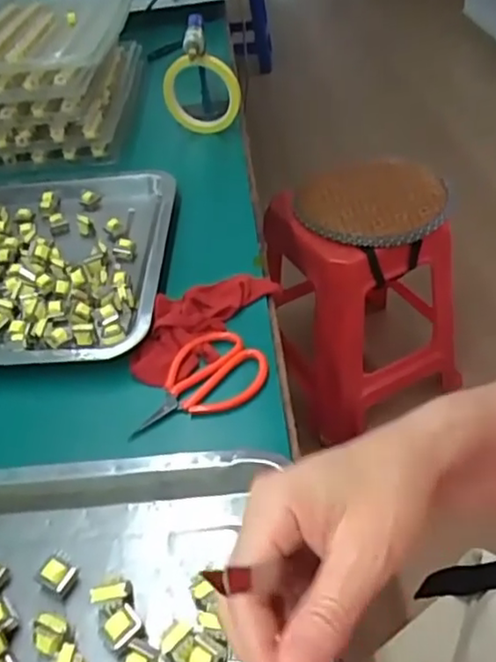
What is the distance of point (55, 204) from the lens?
680 millimetres

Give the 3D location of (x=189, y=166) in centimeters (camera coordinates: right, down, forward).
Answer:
(-7.8, -22.0, 81.7)

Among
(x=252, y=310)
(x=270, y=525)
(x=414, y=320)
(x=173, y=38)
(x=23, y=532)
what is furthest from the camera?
(x=414, y=320)

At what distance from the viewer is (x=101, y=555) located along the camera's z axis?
1.292ft

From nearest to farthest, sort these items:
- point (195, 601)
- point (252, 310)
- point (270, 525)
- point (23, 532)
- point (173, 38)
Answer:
1. point (270, 525)
2. point (195, 601)
3. point (23, 532)
4. point (252, 310)
5. point (173, 38)

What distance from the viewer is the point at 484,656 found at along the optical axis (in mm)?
425

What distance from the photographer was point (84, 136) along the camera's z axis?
28.59 inches

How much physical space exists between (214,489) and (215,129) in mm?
512

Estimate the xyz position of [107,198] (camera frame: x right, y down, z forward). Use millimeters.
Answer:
(-158, -150, 688)

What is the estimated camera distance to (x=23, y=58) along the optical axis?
26.20 inches

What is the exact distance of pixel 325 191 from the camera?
1088mm

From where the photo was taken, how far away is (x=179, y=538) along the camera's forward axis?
396 mm

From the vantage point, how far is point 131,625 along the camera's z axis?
351 mm

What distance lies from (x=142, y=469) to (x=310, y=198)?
2.571ft

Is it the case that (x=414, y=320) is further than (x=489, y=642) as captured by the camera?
Yes

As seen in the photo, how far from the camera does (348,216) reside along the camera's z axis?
1061mm

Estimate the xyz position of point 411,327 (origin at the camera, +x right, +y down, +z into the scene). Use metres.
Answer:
(0.383, -0.010, 1.488)

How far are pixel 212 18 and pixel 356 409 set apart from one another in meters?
0.77

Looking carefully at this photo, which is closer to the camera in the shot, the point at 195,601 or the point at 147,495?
the point at 195,601

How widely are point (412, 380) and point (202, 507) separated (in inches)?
34.80

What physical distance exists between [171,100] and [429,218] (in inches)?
20.32

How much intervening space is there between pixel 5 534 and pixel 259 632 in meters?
0.22
